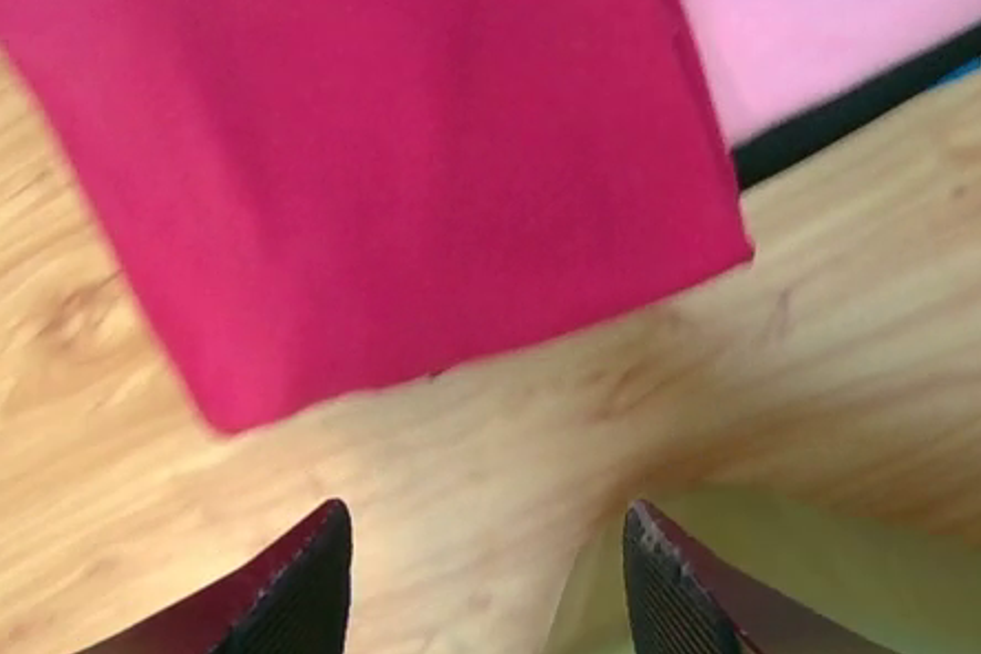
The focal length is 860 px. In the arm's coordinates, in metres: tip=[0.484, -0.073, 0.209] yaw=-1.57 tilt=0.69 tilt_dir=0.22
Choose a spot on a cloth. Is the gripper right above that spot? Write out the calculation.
Cloth: at (387, 133)
Going straight down, the gripper lands at: (579, 366)
Error right in the image ≈ -0.047 m
Error up in the image ≈ 0.077 m
Image right, in the arm's axes = (cos(yaw), sin(yaw)) = (cos(-1.57), sin(-1.57)) = (0.001, -1.000)
Image up, in the arm's axes = (-sin(yaw), cos(yaw)) = (1.000, 0.001)
Move = error right × image right + error up × image up = -0.047 × (0.001, -1.000) + 0.077 × (1.000, 0.001) = (0.077, 0.047) m
New position = tip + move = (0.484, -0.073) + (0.077, 0.047) = (0.561, -0.026) m
Distance to move = √(0.077² + 0.047²) = 0.090 m
Lined up (within 0.02 m)? 0.090 ≥ 0.02, so no
